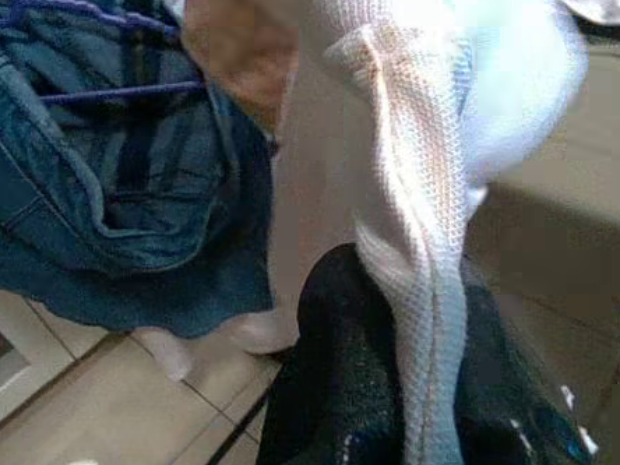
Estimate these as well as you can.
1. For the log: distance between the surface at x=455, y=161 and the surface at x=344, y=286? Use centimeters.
Measured point to point, the surface at x=455, y=161 and the surface at x=344, y=286 are 2.0cm apart.
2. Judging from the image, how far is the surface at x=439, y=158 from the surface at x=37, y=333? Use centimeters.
The actual distance between the surface at x=439, y=158 and the surface at x=37, y=333 is close to 118.8cm.
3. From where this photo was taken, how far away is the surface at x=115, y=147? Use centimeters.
The image puts the surface at x=115, y=147 at a depth of 56.1cm.
